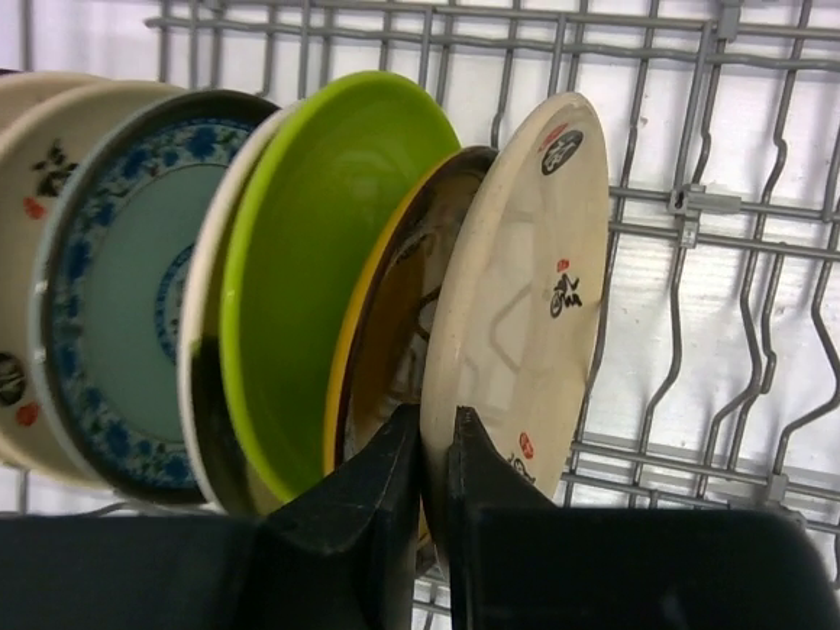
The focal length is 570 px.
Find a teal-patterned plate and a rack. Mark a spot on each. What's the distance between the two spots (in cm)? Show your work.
Teal-patterned plate: at (128, 216), depth ≈ 17.5 cm
Rack: at (797, 245), depth ≈ 23.5 cm
Difference in the image plane ≈ 24.5 cm
Depth difference = 23.5 - 17.5 = 6.0 cm
Straight-line distance = √(difference in the image plane² + depth difference²) = √(24.5² + 6.0²) = 25.2 cm
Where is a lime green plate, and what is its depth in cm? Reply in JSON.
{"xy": [341, 165], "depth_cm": 17.0}
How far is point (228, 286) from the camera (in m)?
0.14
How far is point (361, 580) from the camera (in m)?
0.06
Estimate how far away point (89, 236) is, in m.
0.16
